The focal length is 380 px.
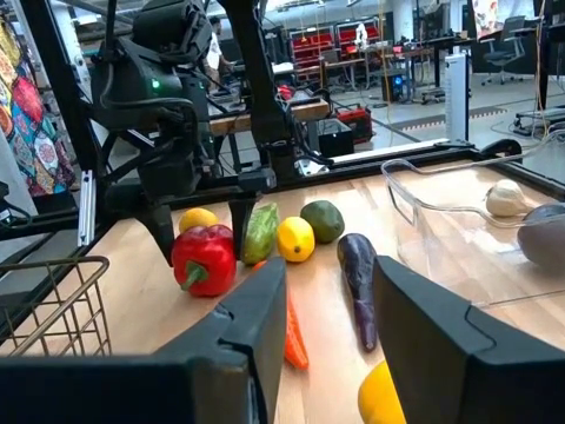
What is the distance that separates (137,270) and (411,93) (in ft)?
16.188

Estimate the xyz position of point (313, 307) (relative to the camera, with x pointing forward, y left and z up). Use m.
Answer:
(0.388, -0.032, -0.098)

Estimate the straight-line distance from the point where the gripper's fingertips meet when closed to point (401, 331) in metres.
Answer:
0.031

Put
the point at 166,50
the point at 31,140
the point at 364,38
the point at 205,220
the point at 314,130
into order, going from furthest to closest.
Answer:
the point at 364,38
the point at 31,140
the point at 314,130
the point at 205,220
the point at 166,50

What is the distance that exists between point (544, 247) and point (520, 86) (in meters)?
5.231

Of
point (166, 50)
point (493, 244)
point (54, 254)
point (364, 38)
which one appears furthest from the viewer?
point (364, 38)

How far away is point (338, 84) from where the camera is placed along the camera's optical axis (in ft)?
15.974

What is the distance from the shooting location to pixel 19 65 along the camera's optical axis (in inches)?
130.17

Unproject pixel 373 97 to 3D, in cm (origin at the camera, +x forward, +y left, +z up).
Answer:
(493.0, -118.3, 148.4)

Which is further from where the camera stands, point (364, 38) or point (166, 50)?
point (364, 38)

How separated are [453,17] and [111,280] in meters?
5.242

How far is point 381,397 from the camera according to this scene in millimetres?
209

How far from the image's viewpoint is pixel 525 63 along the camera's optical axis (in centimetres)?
412.4

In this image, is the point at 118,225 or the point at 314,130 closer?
the point at 118,225

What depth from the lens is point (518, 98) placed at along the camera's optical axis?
4234 mm

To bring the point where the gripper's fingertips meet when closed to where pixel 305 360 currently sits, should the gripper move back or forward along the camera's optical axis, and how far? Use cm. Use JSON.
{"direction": "forward", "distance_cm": 20.0}

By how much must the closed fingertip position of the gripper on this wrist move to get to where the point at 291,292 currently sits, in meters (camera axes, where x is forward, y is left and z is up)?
(0.311, 0.002, -0.069)

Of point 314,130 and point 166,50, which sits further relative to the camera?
point 314,130

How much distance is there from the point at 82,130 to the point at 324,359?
0.645 metres

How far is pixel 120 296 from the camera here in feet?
1.571

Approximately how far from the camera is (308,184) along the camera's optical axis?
0.754 metres

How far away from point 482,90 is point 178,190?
18.064 ft

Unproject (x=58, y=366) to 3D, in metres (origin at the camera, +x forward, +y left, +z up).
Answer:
(0.036, 0.021, -0.014)

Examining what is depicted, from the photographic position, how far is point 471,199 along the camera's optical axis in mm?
570

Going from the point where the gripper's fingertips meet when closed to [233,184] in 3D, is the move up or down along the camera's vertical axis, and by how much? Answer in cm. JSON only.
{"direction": "up", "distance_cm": 5.0}

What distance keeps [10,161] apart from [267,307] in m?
3.648

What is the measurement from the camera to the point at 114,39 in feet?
1.085
